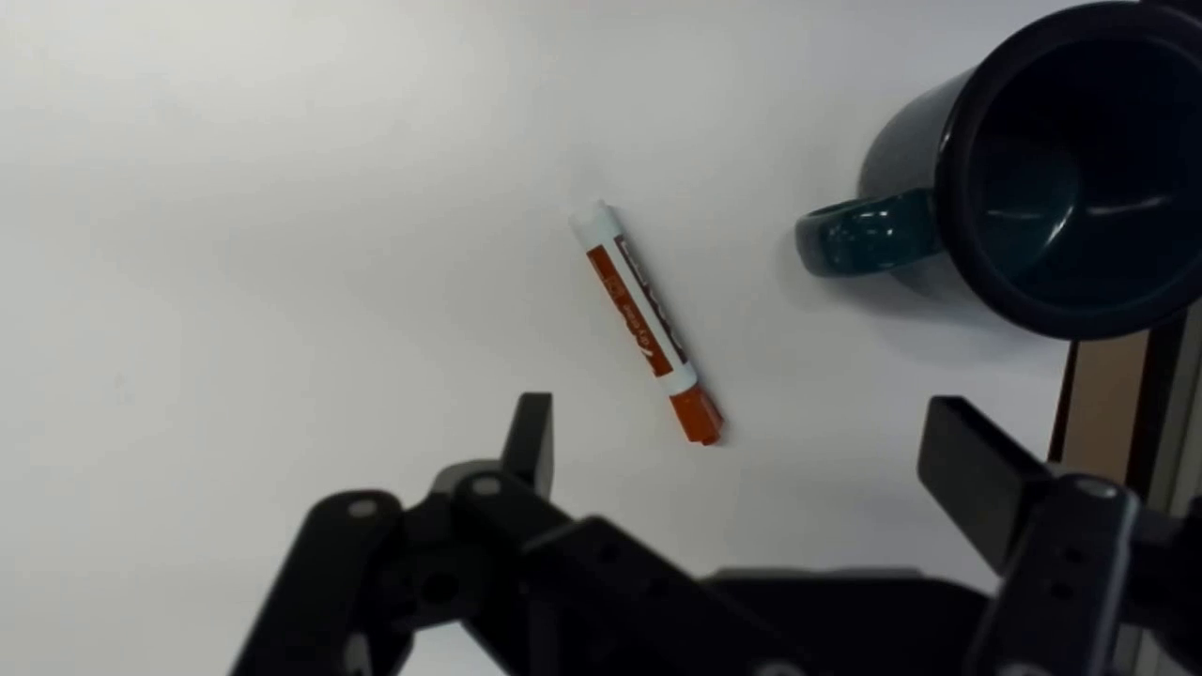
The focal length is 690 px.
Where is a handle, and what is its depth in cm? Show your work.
Position in the image: (866, 236)
Edge pixels: (859, 199), (874, 271)
Apparent size = sqrt((874 - 859)^2 + (271 - 199)^2) = 74 px
True size ≈ 2.6 cm
Depth = focal length * true size / apparent size = 690 * 2.6 / 74 = 24.2 cm
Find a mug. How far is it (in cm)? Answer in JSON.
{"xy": [1033, 170], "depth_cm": 28.7}
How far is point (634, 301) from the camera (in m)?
0.297
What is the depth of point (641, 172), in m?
0.311
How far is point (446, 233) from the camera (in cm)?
31.9
